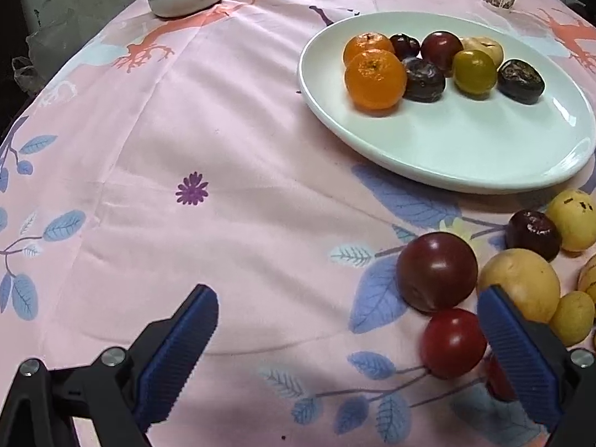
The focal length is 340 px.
(1) For the log: distance between the pink cloth located at (x=173, y=161) and the white plate located at (x=495, y=144)?
Solution: Approximately 24.1 centimeters.
(2) For the log: distance between the dark chestnut located at (x=424, y=86) and the dark cherry located at (x=436, y=269)?
Solution: Approximately 16.4 centimeters.
(3) How far away does the dark cherry located at (x=436, y=269) sit from the point where this was shot?
Solution: Approximately 14.3 centimeters.
(4) Across, is the dark cherry located at (x=436, y=269) bigger than 9.1 centimeters? Answer yes or no.
Solution: No.
